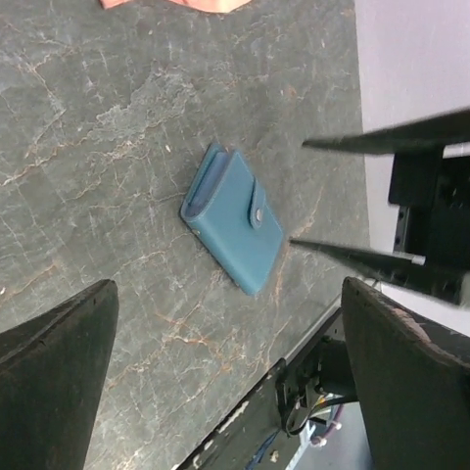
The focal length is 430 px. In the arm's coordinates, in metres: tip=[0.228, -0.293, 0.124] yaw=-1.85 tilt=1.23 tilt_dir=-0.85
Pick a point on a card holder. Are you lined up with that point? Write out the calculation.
Card holder: at (227, 214)
Going straight down, the gripper lands at: (38, 279)
Offset right in the image ≈ 0.137 m
Offset up in the image ≈ 0.040 m
Image right, in the arm's axes = (cos(yaw), sin(yaw)) = (cos(-1.85), sin(-1.85)) = (-0.276, -0.961)
Image up, in the arm's axes = (-sin(yaw), cos(yaw)) = (0.961, -0.276)
Move = offset right × image right + offset up × image up = 0.137 × (-0.276, -0.961) + 0.040 × (0.961, -0.276) = (0.001, -0.143) m
Target = tip + move = (0.228, -0.293) + (0.001, -0.143) = (0.229, -0.436) m
Length of the move = √(0.001² + (-0.143)²) = 0.143 m
Lined up (within 0.02 m)? 0.143 ≥ 0.02, so no
